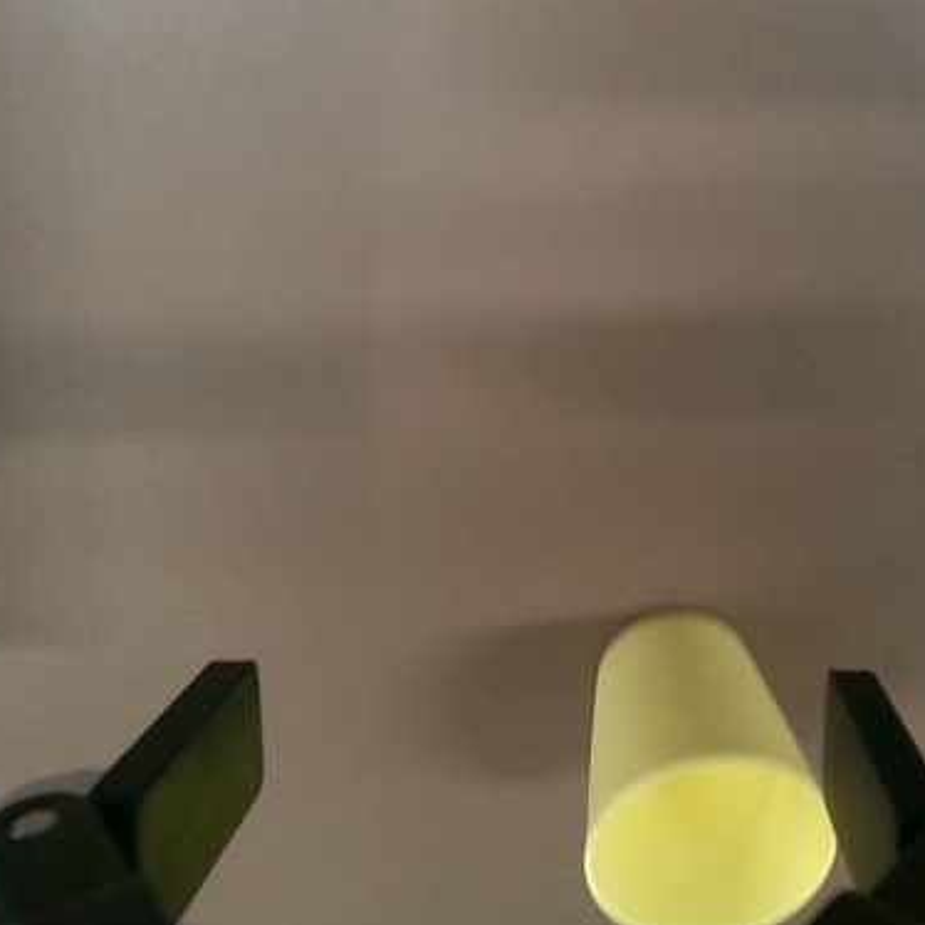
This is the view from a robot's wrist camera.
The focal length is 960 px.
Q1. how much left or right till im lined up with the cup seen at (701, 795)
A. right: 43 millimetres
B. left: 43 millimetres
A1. A

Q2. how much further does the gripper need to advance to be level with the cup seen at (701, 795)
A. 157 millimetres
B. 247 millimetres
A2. A

